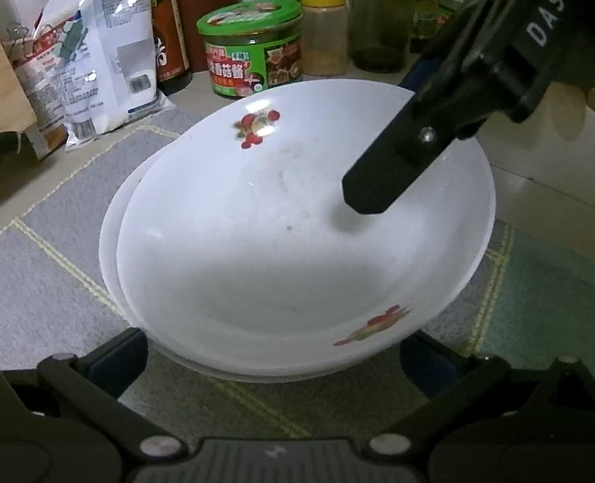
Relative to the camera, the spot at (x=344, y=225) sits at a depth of 191 mm.
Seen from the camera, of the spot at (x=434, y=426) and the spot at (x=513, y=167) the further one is the spot at (x=513, y=167).
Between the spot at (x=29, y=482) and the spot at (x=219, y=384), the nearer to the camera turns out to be the spot at (x=29, y=482).
